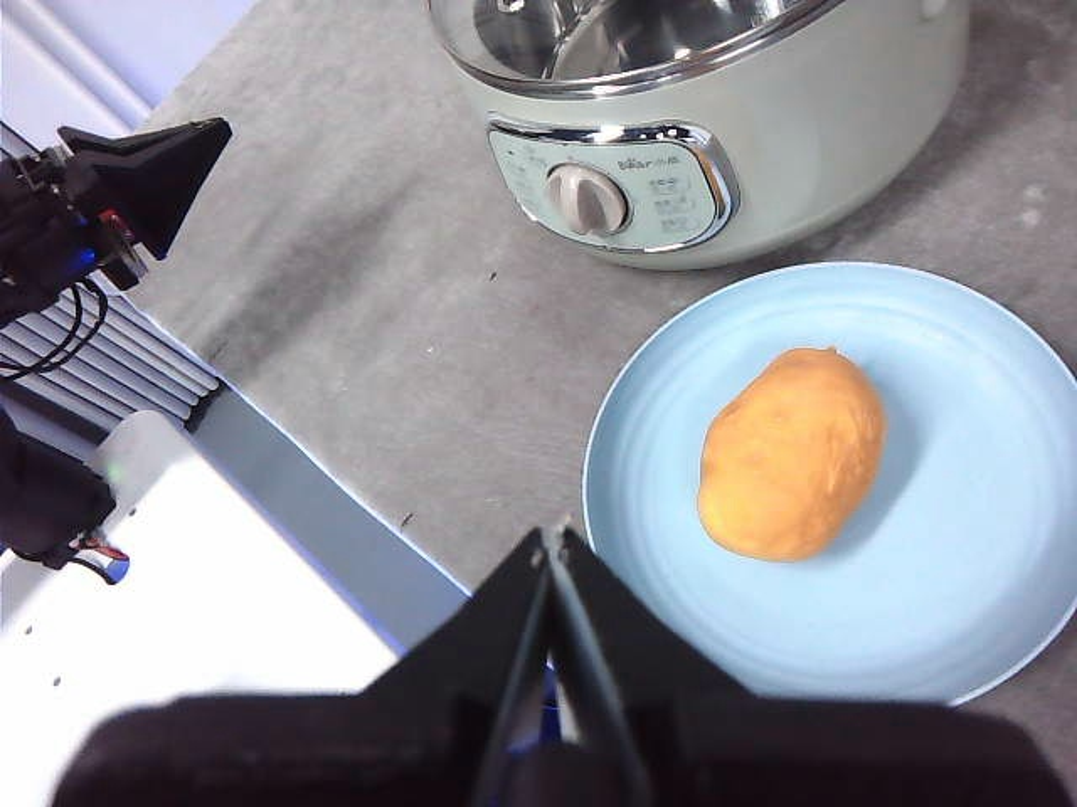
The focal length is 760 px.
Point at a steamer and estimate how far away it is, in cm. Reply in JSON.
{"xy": [808, 118], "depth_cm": 30.8}
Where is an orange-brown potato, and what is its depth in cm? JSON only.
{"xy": [793, 453], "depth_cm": 28.2}
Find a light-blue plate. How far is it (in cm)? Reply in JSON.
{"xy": [993, 555], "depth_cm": 29.1}
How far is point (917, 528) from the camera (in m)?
0.306
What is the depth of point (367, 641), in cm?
38.7
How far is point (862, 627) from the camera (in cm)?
29.7
